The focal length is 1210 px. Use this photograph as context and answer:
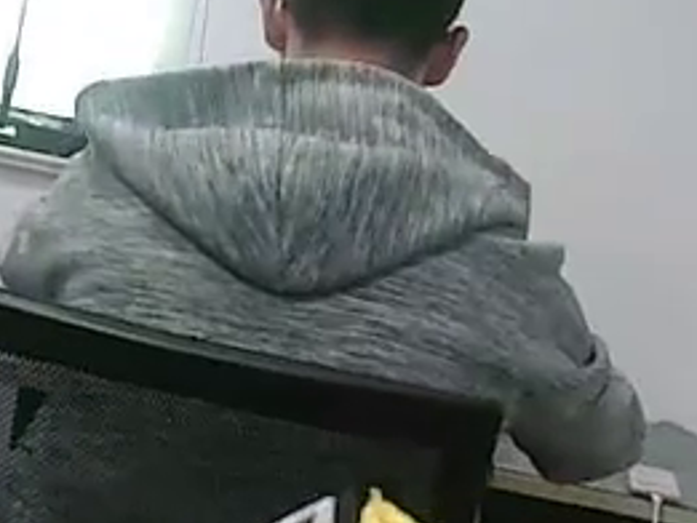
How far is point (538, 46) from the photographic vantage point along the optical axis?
68.18 inches

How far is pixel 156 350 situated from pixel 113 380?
40 millimetres

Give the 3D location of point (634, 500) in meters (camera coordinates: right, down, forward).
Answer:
(0.347, 0.291, 1.449)

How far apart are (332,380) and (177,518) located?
14.0 cm

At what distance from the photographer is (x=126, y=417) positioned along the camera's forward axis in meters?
0.754

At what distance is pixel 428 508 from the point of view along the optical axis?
0.734 metres

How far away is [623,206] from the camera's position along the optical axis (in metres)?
1.707

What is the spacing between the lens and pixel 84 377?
75.3cm

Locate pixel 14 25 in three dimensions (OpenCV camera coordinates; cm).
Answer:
(-49.6, -35.1, 186.1)

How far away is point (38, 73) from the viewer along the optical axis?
1.865m

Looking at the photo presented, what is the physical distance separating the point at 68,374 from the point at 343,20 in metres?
0.325

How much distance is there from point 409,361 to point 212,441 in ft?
0.444

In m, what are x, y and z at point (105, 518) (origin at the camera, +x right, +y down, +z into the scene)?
(-0.150, 0.160, 0.757)

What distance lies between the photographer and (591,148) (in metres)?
1.717

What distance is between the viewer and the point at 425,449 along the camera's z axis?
28.51 inches

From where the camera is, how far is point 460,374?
78.5 centimetres
